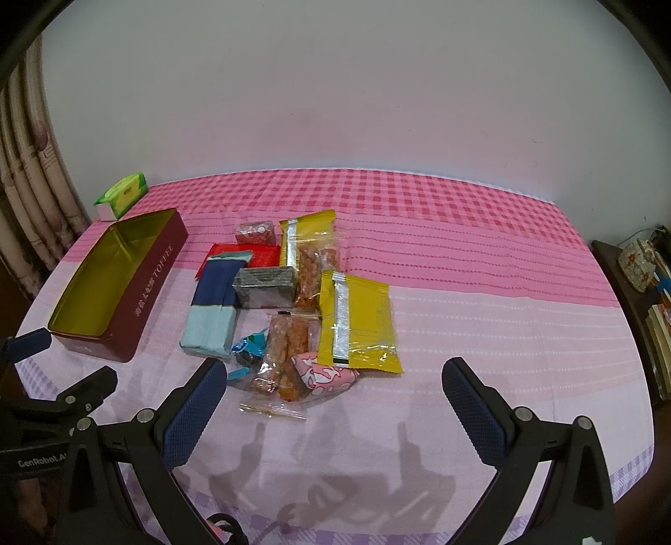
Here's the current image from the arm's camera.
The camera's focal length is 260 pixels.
In pixel coordinates where y counts downward from the top row, which of the grey block at (x=263, y=285) or the pink patterned sweet has the larger y value? The pink patterned sweet.
Suppose a robot must pull the open dark-red tin at (x=122, y=276), not push it, so it ends up further off-centre in the image. Which side of the open dark-red tin at (x=122, y=276) should the gripper hold, right or left? Left.
What sign is the open dark-red tin at (x=122, y=276)'s horizontal offset from centre if leftward counts as positive, negative or positive? Positive.
In a left-to-right scan of the image, is the green tissue box at (x=122, y=194) met before or after the midpoint? Before.
